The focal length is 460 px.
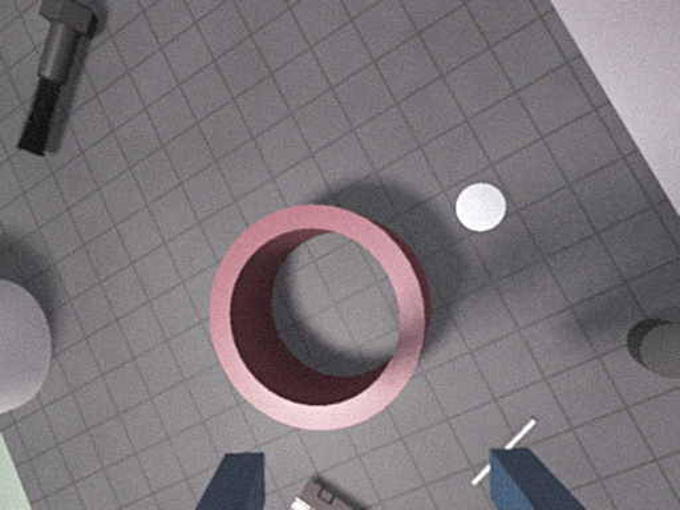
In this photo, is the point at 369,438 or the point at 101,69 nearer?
the point at 369,438

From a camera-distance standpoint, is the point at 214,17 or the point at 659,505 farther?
the point at 214,17

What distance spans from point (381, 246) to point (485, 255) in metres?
0.065

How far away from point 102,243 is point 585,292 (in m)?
0.266

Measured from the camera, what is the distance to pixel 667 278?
0.203m

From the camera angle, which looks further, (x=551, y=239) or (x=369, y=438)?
(x=369, y=438)

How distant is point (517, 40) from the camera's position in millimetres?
218

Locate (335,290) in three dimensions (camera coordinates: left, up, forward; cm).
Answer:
(0.2, -1.9, 24.1)

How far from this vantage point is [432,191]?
228mm

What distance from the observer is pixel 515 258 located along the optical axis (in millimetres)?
219

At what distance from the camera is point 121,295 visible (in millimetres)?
275

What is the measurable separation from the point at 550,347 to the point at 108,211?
256 millimetres

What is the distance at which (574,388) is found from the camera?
213 millimetres

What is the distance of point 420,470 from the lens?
0.231 metres

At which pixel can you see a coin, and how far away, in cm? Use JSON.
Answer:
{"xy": [481, 206], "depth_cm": 22.1}

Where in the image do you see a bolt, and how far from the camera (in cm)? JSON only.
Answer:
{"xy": [55, 67], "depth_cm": 26.3}

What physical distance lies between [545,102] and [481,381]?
136mm

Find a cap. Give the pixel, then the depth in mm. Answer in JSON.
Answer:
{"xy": [656, 347], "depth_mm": 190}

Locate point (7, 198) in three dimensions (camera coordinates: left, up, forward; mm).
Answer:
(215, 36, 295)

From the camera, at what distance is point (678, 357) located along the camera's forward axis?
0.188m
